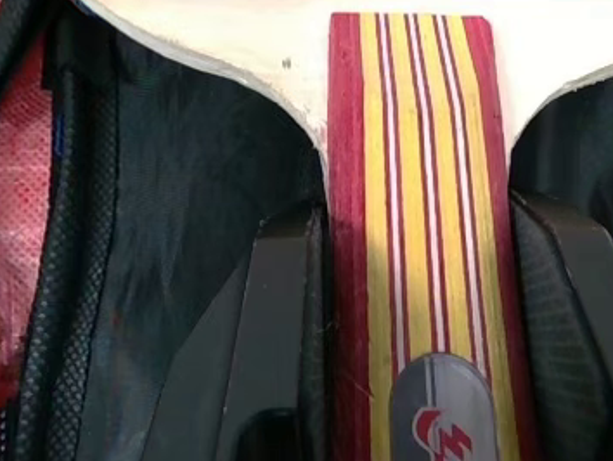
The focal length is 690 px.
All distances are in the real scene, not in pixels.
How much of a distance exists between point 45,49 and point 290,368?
0.095m

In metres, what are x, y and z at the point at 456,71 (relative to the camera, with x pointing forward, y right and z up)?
(0.096, 0.022, 0.023)

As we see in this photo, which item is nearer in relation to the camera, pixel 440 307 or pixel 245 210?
pixel 440 307

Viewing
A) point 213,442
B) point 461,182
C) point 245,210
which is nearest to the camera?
point 213,442

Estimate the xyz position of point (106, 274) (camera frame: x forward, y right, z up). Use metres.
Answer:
(0.125, -0.035, -0.008)

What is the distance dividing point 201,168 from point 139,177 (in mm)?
12

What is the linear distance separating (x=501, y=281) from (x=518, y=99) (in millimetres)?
33

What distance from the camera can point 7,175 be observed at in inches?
4.97

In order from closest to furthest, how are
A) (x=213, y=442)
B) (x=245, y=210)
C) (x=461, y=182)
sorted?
(x=213, y=442)
(x=461, y=182)
(x=245, y=210)

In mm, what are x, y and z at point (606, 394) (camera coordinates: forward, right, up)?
(61, 27, -15)

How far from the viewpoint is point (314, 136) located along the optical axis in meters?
0.097

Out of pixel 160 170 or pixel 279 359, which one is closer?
pixel 279 359

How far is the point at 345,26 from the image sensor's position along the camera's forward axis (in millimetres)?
101

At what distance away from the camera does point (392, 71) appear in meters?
0.096

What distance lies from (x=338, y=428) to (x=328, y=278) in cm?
1.7

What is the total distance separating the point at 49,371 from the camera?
0.117 meters

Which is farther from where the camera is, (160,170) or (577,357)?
(160,170)

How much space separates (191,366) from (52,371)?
0.060 meters

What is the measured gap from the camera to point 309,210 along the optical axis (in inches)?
3.36

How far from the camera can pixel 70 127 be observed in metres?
0.126

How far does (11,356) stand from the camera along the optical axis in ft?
0.389

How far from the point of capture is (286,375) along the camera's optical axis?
0.063m
